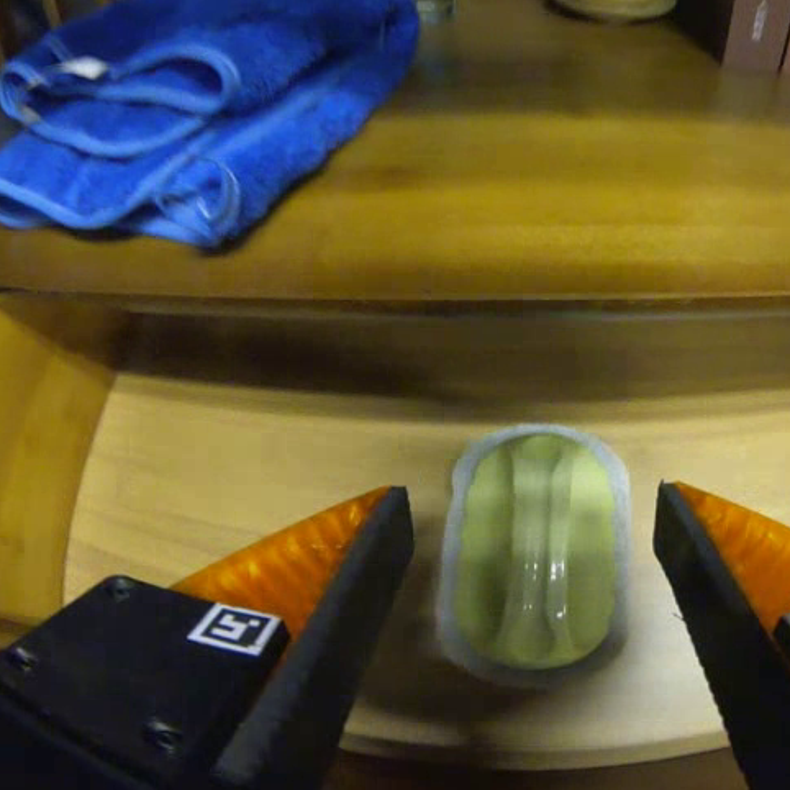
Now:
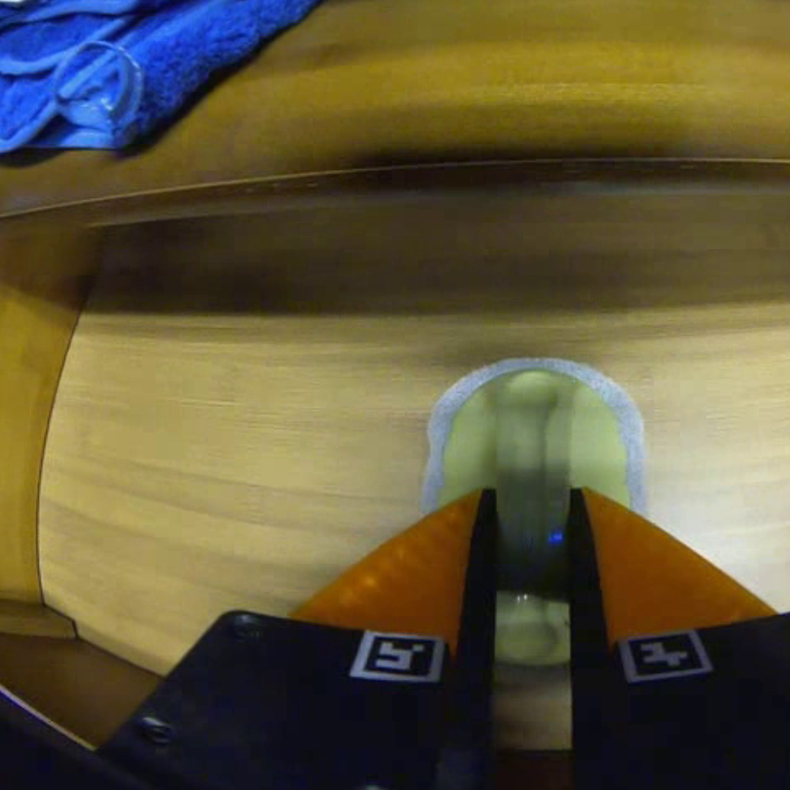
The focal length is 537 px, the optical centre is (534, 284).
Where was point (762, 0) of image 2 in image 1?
[752, 128]
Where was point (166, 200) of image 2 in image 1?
[254, 302]
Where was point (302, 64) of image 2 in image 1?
[367, 185]
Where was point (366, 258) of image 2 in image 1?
[398, 345]
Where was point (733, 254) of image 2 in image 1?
[719, 349]
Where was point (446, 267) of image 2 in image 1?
[470, 357]
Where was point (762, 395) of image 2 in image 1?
[742, 470]
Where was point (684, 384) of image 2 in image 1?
[675, 461]
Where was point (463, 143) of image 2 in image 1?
[513, 277]
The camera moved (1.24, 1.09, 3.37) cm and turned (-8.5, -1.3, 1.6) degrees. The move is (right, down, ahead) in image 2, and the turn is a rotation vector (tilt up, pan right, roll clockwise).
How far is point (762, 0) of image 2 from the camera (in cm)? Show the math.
In image 1: (752, 128)
Lens distortion: too large to triangulate
Depth by eye ≈ 15.7 cm
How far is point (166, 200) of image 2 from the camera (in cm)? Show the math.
In image 1: (254, 302)
Lens distortion: too large to triangulate
Depth by eye ≈ 10.7 cm
